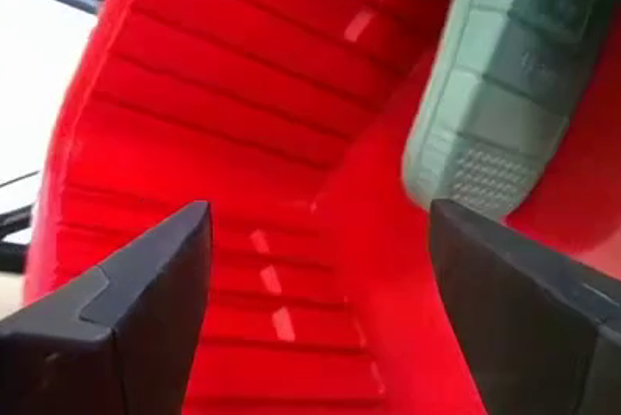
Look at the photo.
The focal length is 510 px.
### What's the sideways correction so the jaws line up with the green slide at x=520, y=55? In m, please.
0.091 to the right

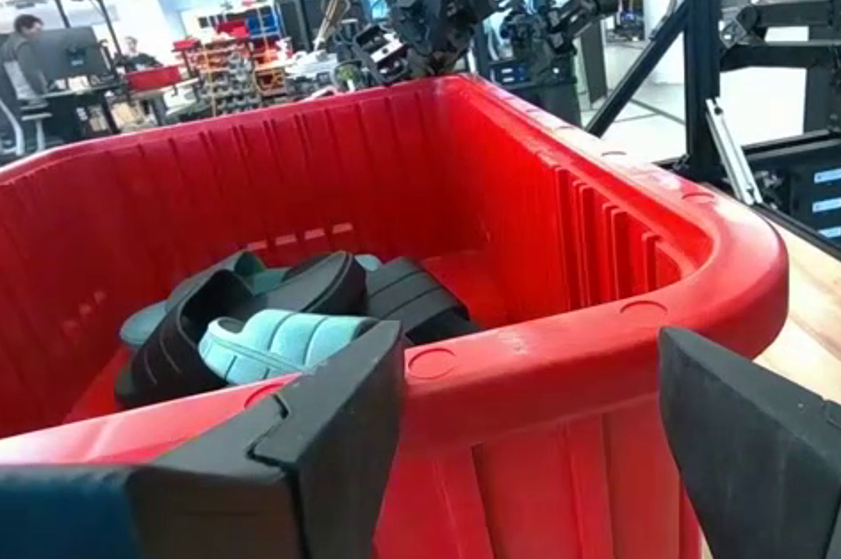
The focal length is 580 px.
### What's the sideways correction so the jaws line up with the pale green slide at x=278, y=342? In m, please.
0.127 to the left

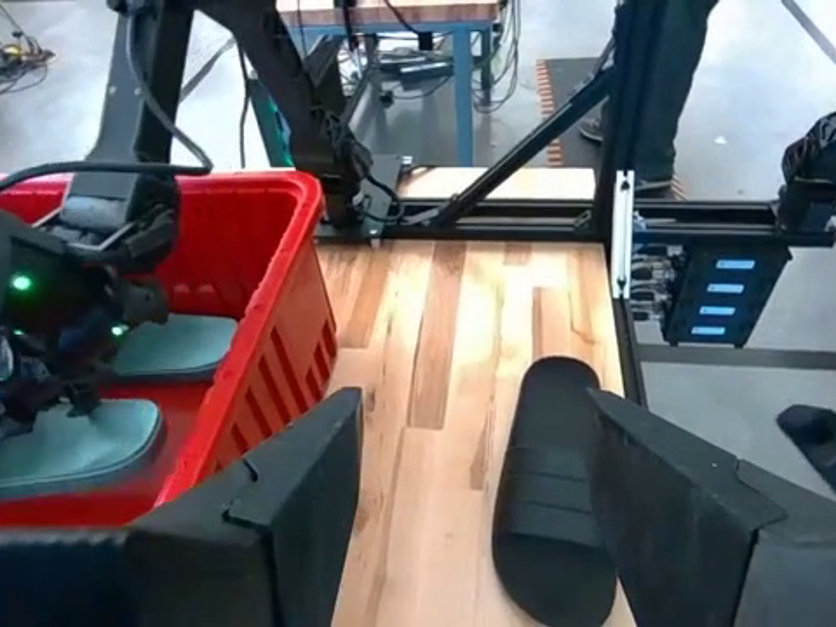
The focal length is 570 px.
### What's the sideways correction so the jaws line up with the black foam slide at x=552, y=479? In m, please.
0.090 to the right

